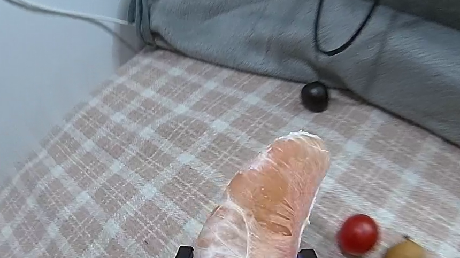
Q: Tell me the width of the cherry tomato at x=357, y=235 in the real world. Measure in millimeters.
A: 26 mm
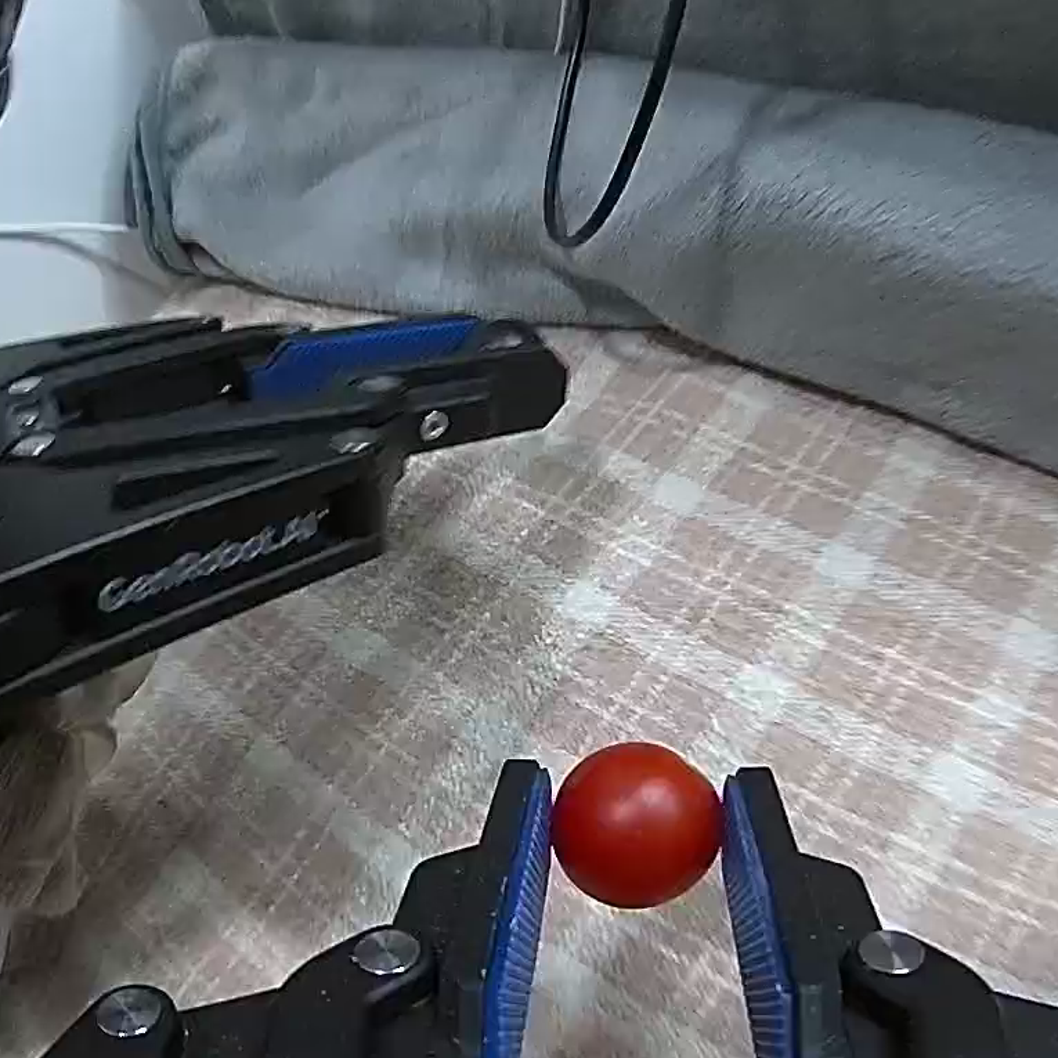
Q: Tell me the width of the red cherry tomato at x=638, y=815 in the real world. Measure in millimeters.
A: 25 mm
